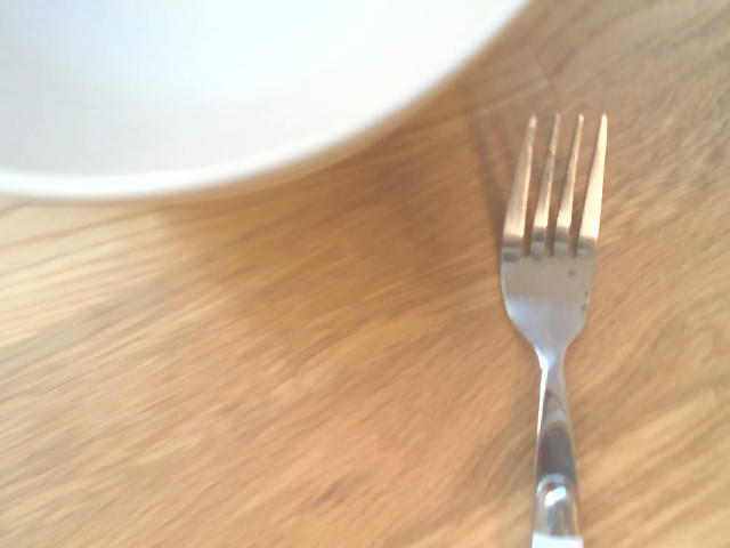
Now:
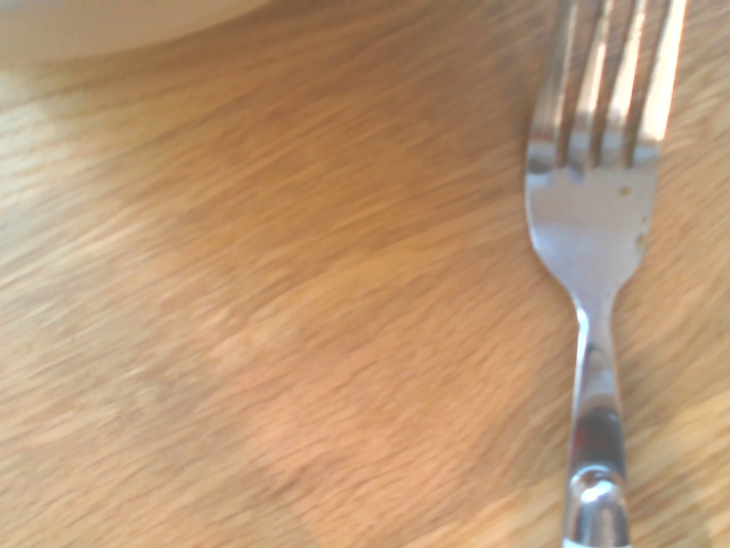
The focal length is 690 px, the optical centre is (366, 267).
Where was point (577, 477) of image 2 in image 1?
[541, 485]
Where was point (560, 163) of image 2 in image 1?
[525, 254]
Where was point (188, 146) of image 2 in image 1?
[259, 242]
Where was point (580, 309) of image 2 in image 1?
[541, 359]
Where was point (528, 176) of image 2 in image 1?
[502, 262]
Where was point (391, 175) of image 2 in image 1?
[404, 262]
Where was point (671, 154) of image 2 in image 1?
[605, 247]
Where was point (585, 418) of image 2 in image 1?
[546, 438]
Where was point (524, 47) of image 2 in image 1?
[496, 173]
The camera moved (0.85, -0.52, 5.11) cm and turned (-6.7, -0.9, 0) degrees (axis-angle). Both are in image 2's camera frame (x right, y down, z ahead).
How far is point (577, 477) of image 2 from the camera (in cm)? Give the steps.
In image 1: (541, 485)
Lens distortion: small
Corrected for the turn = (541, 485) rotated by (6.7, 0.9, 0) degrees = (547, 400)
Disparity in y = 400 - 477 = -77 px
Pixels from centre = 400 - 267 = 133 px
Depth = (focal length × move down - pixels from centre × move ahead) / disparity = (690 × (-0.52) - 133 × 5.11) / (-77) = (-358.8 - 679.63) / (-77) = -1038.43 / (-77) = 13.5 cm
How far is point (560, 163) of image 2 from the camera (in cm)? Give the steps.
In image 1: (525, 254)
Lens distortion: small
Corrected for the turn = (525, 254) rotated by (6.7, 0.9, 0) degrees = (538, 173)
Disparity in x = 538 - 560 = -22 px
Pixels from centre = 538 - 366 = 172 px
Depth = (focal length × move right - pixels from centre × move ahead) / disparity = (690 × 0.85 - 172 × 5.11) / (-22) = (586.5 - 878.92) / (-22) = -292.42 / (-22) = 13.3 cm
